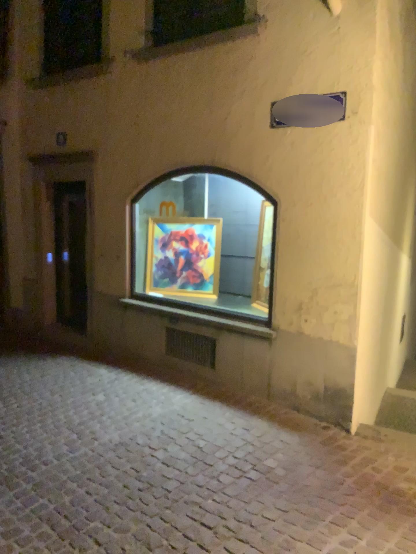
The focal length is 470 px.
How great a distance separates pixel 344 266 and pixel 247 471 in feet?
5.52

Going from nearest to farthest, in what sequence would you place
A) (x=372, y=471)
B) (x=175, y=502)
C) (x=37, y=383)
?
1. (x=175, y=502)
2. (x=372, y=471)
3. (x=37, y=383)

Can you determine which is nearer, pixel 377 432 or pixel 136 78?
pixel 377 432

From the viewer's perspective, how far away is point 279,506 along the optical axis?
2695 mm

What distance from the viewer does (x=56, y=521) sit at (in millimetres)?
2607

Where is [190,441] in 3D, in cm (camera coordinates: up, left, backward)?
(-126, 12, -345)

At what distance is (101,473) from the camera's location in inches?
120

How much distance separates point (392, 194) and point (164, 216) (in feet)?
7.51

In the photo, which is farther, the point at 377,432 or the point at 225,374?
the point at 225,374

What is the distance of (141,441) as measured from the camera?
11.3ft

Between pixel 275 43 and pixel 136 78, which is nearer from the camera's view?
pixel 275 43

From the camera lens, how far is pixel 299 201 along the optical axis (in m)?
3.84

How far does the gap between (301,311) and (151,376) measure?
190 cm

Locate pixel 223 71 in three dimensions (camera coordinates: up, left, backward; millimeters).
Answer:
(1815, -146, -4242)

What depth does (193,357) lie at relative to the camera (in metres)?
4.74

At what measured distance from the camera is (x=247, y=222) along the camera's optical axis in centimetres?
430

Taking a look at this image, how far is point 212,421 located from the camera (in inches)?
148

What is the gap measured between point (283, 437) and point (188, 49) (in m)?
3.58

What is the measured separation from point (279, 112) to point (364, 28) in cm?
85

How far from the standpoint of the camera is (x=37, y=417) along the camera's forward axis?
3867 millimetres

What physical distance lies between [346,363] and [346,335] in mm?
223

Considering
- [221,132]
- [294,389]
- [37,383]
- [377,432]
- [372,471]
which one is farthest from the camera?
[37,383]

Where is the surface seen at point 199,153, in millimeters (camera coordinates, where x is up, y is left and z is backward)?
(1128, 75, -4484)
